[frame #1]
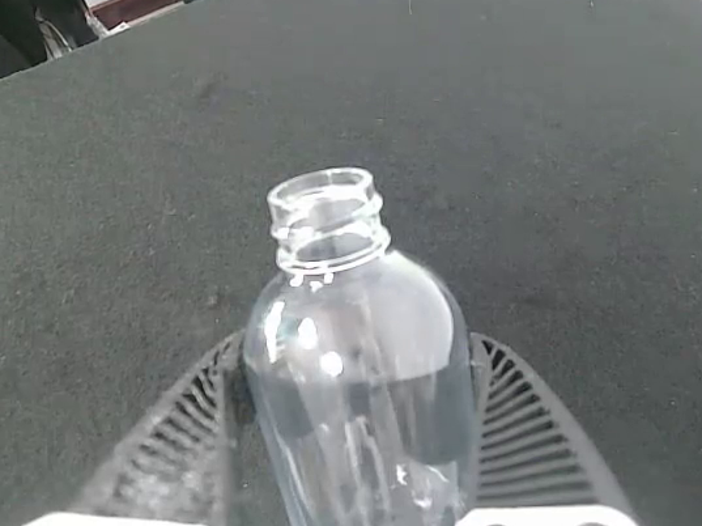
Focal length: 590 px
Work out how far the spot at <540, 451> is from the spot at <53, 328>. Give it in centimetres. 25.3
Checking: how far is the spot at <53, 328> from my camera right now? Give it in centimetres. 28.2
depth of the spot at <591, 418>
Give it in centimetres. 23.1
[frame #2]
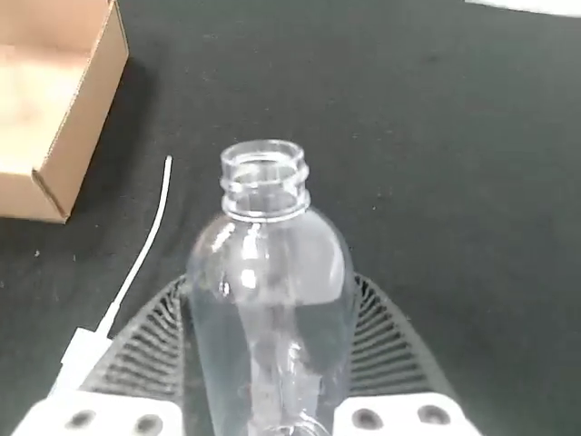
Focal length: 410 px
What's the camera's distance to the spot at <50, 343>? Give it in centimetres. 21.5
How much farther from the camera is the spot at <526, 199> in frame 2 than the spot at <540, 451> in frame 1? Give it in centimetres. 18.4
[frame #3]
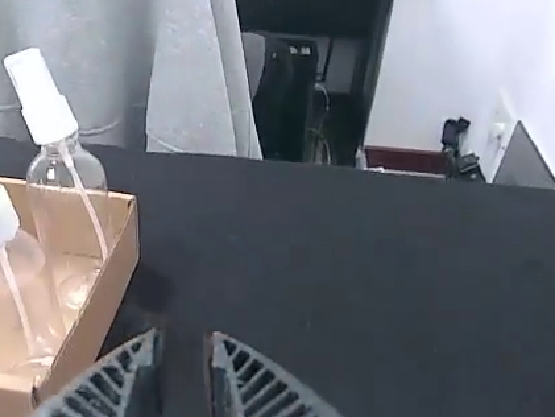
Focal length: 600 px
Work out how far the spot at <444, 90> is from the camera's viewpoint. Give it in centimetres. 131.0
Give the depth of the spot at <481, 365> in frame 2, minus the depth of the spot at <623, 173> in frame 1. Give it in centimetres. -5.4
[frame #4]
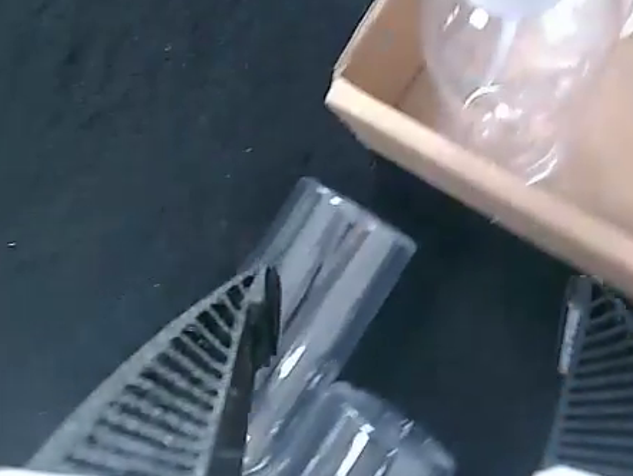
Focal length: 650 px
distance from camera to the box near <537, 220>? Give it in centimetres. 16.3
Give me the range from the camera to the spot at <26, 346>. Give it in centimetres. 25.3
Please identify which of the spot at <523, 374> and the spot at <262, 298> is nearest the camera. spot at <262, 298>
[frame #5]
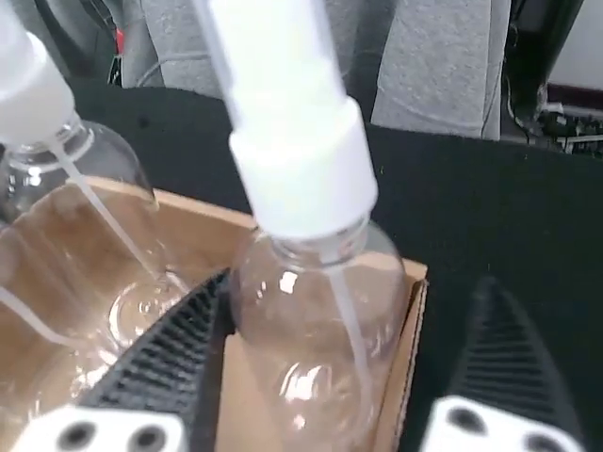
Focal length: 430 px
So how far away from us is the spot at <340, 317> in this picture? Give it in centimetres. 9.5
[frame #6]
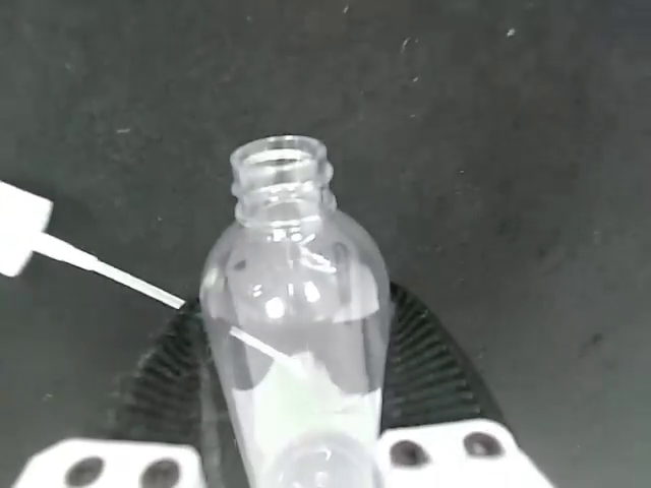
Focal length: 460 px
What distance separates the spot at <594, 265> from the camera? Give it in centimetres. 18.5
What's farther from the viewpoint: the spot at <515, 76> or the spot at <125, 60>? spot at <515, 76>
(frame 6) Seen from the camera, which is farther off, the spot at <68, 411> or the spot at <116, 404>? spot at <68, 411>
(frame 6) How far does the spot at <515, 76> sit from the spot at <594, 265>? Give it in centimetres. 9.0
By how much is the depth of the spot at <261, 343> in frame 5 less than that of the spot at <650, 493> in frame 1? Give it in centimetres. 11.2
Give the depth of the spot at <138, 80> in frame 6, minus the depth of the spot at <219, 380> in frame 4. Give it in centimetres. 2.4
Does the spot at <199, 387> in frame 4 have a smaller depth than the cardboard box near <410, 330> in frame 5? yep
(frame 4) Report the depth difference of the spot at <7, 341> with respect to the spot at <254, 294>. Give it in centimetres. 14.0
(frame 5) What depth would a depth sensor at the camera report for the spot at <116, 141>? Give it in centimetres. 14.4
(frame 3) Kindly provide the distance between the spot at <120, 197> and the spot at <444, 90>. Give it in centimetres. 108.5
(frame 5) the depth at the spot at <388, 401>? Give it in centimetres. 13.4
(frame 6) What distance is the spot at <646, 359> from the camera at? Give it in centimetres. 22.1
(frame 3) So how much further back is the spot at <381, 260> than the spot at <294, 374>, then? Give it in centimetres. 7.9
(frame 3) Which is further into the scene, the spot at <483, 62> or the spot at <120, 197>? spot at <483, 62>
